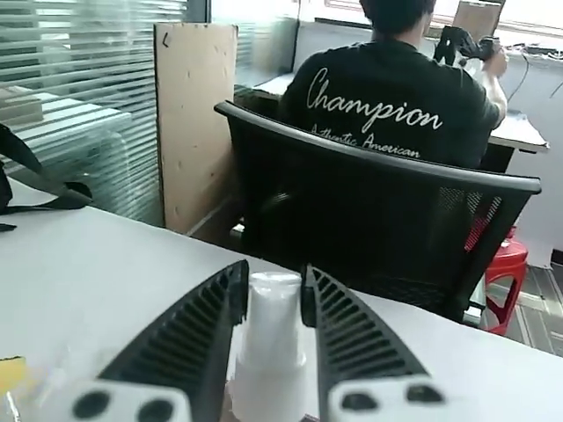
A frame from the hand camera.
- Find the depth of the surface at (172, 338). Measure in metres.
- Around 0.094 metres.
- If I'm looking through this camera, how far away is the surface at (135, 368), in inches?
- I'd say 3.3 inches.
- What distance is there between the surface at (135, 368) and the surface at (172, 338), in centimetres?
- Around 1.1 centimetres, point to point.
